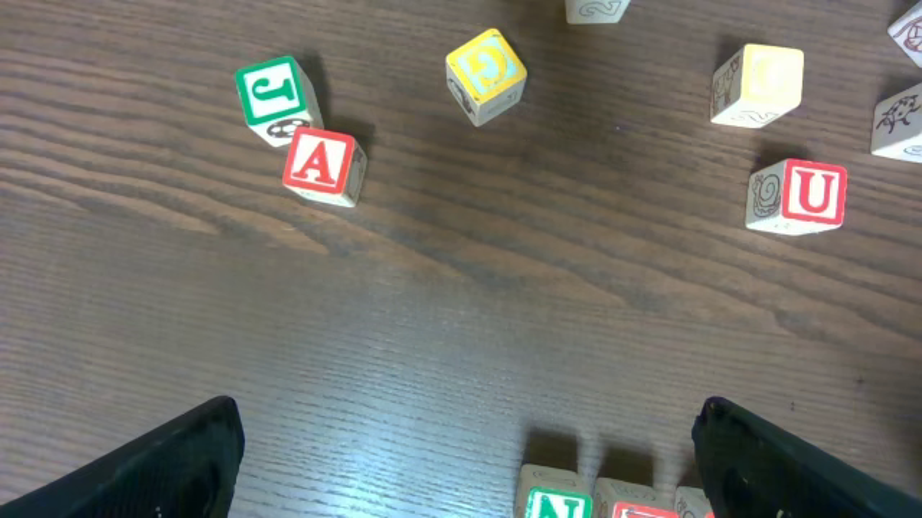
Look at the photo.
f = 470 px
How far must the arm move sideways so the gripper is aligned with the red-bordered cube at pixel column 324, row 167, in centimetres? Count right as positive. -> -6.6
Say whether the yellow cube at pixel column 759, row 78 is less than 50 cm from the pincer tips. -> Yep
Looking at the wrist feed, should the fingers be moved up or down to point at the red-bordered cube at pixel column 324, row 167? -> up
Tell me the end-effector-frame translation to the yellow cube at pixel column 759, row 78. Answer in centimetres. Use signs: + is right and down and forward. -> 14.5, -5.2, 17.3
